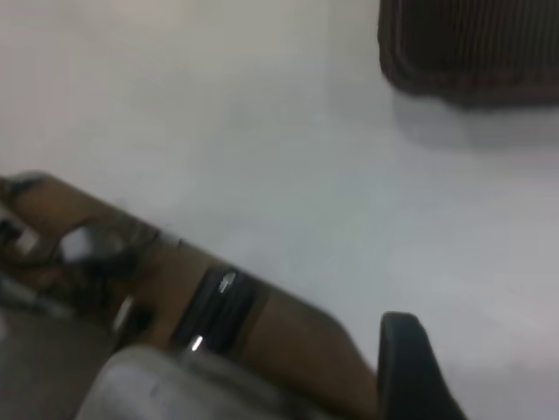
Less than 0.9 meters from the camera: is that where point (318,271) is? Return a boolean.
true

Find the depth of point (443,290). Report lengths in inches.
~15.4 inches

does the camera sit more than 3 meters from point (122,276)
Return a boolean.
false

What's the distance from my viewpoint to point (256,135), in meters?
~0.475 meters

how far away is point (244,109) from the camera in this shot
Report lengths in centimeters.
~48.6 centimeters

